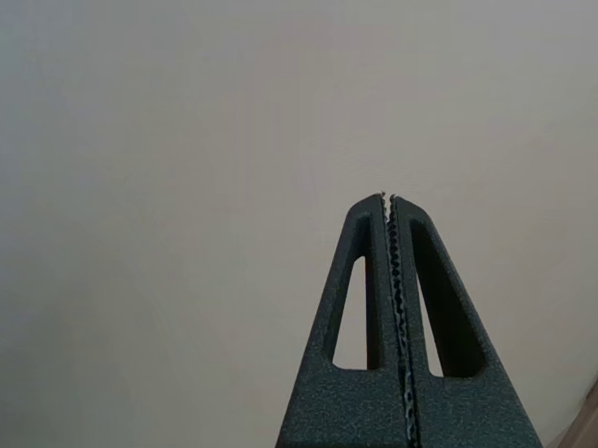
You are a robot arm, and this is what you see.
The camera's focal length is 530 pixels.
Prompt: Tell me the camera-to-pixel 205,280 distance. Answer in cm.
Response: That's 59.0 cm.

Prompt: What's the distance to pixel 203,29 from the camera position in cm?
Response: That's 43.7 cm.

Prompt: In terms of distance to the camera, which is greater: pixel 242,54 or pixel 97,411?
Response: Probably pixel 97,411.

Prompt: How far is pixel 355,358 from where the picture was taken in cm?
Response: It's roughly 64.6 cm from the lens.

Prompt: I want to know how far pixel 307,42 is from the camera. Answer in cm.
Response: Close to 43.8 cm.

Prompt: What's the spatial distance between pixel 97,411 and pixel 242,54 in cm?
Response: 54.0 cm

